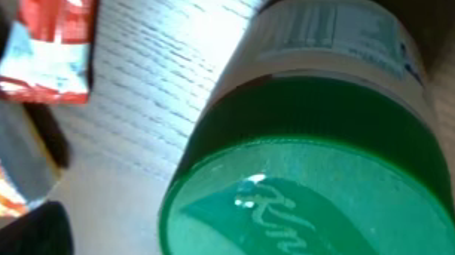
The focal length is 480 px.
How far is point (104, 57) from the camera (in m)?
0.19
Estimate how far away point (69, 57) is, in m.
0.18
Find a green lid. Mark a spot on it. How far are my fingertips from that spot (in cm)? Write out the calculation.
Where the fingertips would meet: at (278, 242), depth ~ 9.5 cm
Green lid: at (308, 232), depth ~ 9.9 cm
Ahead = object depth - fingertip depth = 9.9 - 9.5 = 0.4 cm
Right of the fingertips ~ 0.6 cm
Down from the fingertips ~ -0.1 cm
Distance = sqrt(ahead**2 + right**2 + down**2) = sqrt(0.4**2 + 0.6**2 + (-0.1)**2) = 0.7 cm
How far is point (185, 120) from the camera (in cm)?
19.7
